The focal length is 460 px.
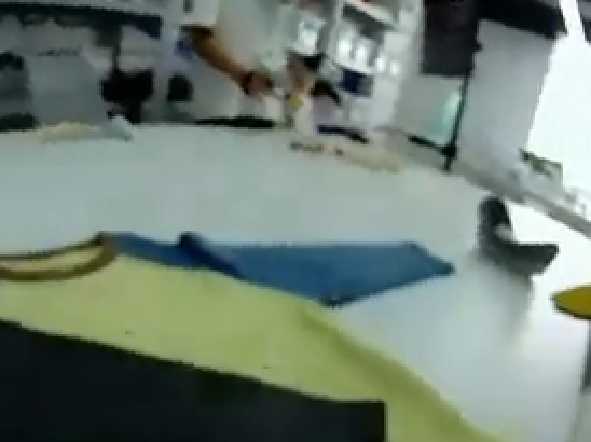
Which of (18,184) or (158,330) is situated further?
(18,184)

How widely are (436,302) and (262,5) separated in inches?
56.28

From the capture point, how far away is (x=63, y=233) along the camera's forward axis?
45.6 centimetres

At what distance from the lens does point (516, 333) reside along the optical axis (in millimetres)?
492

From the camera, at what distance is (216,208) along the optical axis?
0.641m

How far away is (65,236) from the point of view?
1.485 ft

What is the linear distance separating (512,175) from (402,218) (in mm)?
2757

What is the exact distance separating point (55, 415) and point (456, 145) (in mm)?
2173

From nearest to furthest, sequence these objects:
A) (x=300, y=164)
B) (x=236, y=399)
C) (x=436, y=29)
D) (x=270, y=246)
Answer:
1. (x=236, y=399)
2. (x=270, y=246)
3. (x=300, y=164)
4. (x=436, y=29)

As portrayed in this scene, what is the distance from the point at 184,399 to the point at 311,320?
0.150 metres

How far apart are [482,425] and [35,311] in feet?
1.159

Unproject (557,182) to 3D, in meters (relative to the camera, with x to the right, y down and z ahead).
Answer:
(2.140, -0.440, 3.360)

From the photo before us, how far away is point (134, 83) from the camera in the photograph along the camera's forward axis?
257.6 cm

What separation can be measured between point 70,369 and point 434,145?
213.6 cm

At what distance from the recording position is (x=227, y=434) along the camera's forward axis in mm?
234

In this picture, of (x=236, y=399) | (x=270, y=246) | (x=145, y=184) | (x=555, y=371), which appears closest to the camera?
(x=236, y=399)

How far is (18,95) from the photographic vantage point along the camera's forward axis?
230.4 cm

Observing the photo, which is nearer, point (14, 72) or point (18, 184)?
point (18, 184)

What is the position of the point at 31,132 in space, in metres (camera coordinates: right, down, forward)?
(-0.623, -0.250, 0.982)

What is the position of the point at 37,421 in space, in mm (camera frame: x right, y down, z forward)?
(-139, 102, 202)

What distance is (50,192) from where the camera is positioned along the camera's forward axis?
1.908 feet

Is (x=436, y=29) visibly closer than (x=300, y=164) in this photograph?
No

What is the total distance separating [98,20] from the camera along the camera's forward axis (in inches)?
102.30
